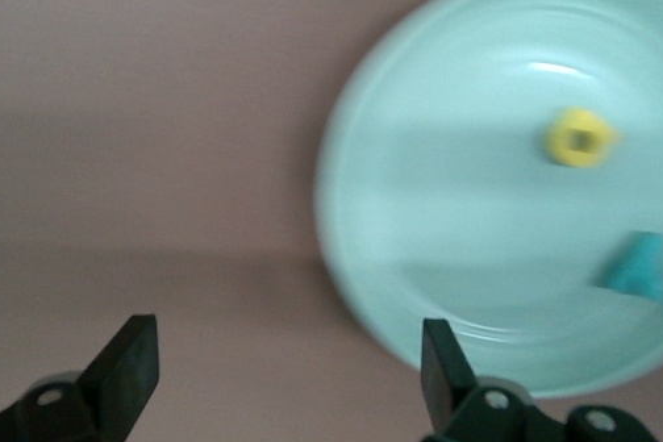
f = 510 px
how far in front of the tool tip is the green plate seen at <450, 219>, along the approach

8.6 centimetres

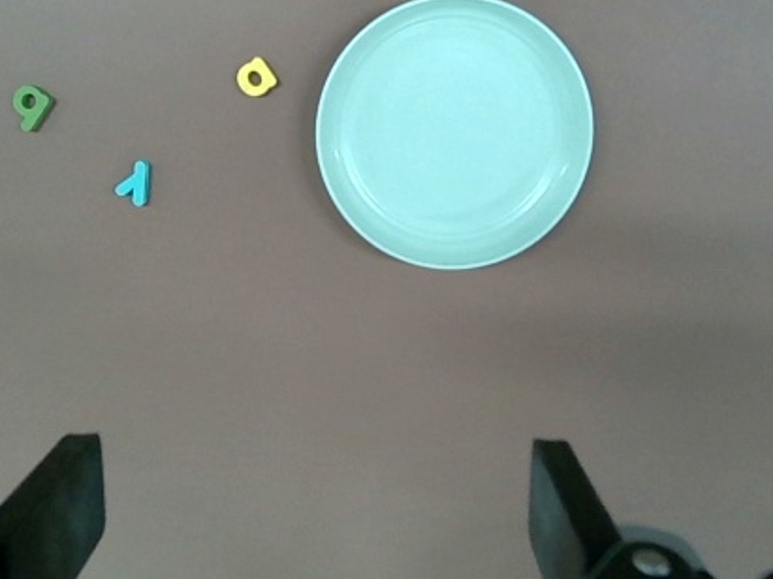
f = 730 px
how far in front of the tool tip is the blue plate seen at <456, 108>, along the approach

38.5 centimetres

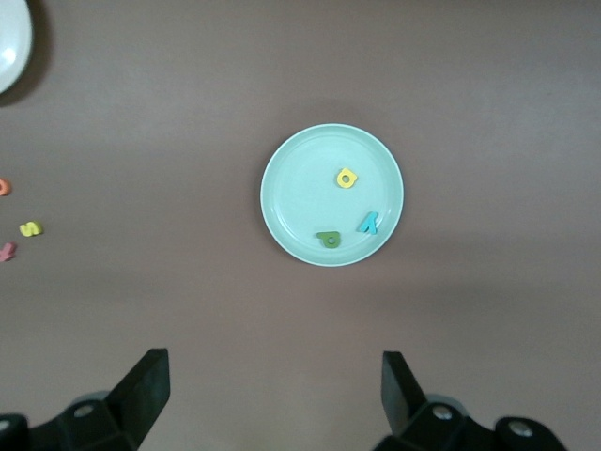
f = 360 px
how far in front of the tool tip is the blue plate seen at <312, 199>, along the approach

37.0 centimetres

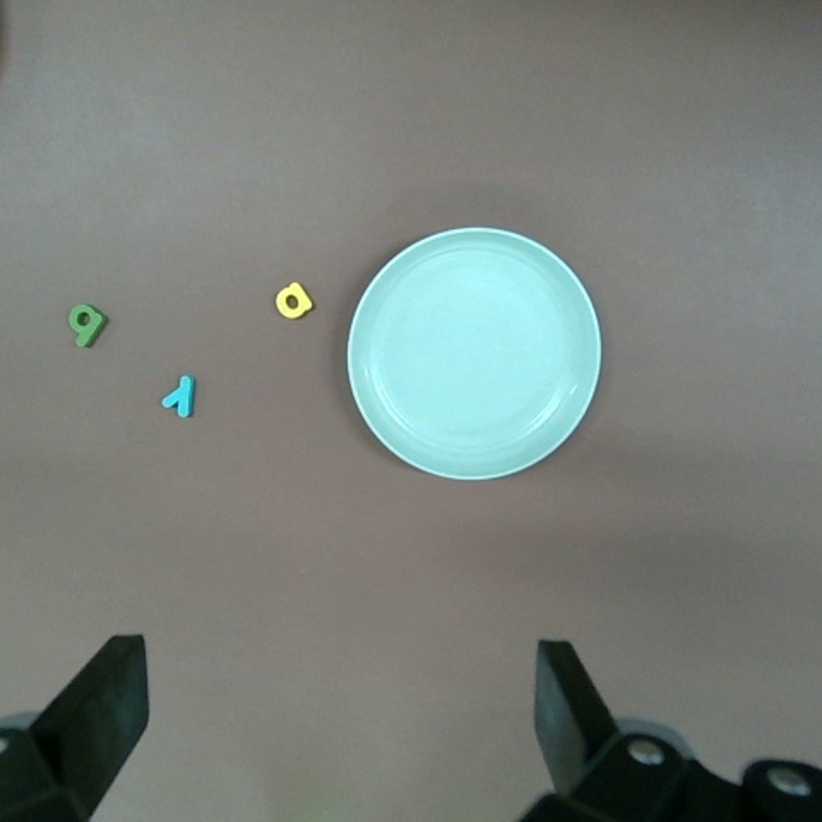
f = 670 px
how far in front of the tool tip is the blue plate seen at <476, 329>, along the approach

38.3 centimetres

